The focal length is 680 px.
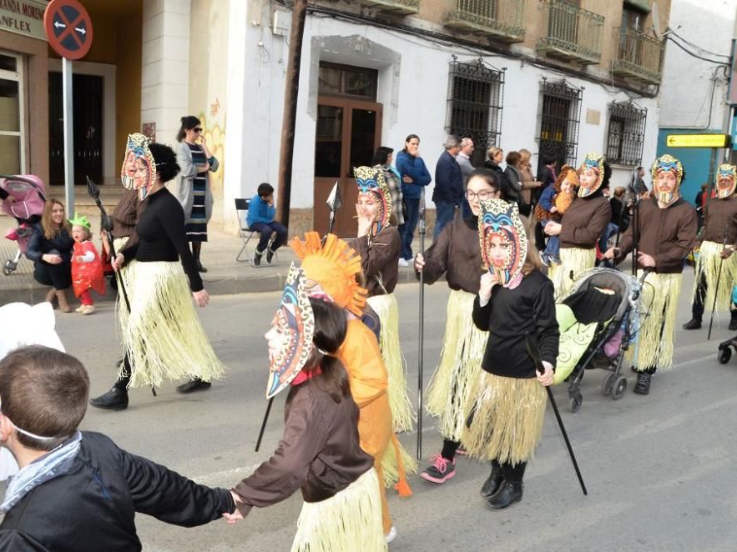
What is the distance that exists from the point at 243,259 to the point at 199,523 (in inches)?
322

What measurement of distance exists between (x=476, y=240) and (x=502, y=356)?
2.88 ft

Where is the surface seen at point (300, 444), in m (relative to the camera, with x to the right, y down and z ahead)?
(-0.23, 0.57, 2.29)

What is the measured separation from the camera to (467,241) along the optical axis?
4320 mm

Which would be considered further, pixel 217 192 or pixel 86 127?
pixel 86 127

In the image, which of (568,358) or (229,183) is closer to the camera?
(568,358)

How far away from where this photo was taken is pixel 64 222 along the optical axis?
7588mm

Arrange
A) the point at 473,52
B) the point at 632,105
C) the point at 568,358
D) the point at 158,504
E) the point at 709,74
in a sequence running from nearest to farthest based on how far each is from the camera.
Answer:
the point at 158,504 < the point at 568,358 < the point at 473,52 < the point at 632,105 < the point at 709,74

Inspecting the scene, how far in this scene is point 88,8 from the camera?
15.0 m

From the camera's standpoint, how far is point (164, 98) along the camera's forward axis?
517 inches

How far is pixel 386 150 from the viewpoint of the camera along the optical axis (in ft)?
32.2

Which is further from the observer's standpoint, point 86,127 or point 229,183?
point 86,127

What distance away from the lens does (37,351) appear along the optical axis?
67.0 inches

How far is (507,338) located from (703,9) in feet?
83.0

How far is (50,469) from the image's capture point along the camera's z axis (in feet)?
5.60

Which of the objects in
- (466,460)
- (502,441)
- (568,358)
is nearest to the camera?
(502,441)

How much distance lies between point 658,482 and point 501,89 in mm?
13280

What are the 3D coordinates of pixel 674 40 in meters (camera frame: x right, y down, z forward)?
(11.23, -8.64, 24.96)

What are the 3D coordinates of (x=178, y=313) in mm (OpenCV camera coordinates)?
(-1405, 280, 5028)

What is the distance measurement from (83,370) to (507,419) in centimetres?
248

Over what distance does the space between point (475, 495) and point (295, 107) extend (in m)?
8.42

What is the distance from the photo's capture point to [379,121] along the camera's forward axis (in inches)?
560

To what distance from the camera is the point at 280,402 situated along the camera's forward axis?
5.19m
